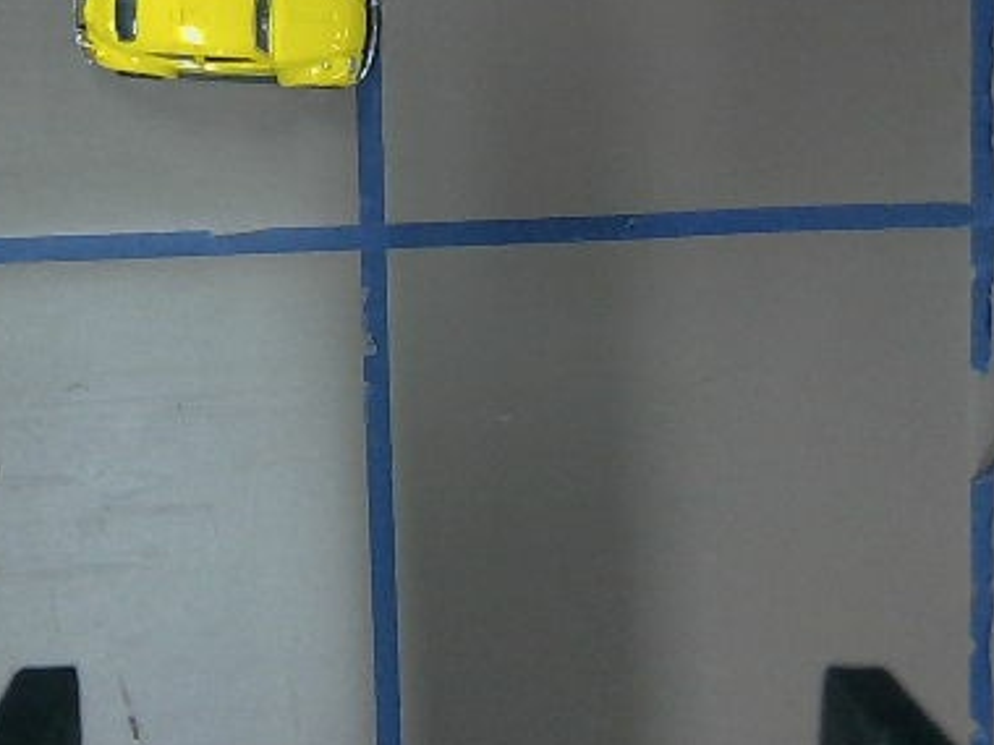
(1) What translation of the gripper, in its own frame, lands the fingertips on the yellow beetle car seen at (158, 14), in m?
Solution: You'd move 0.081 m left, 0.117 m up and 0.292 m forward.
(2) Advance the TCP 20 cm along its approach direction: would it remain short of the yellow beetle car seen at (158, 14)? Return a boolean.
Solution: true
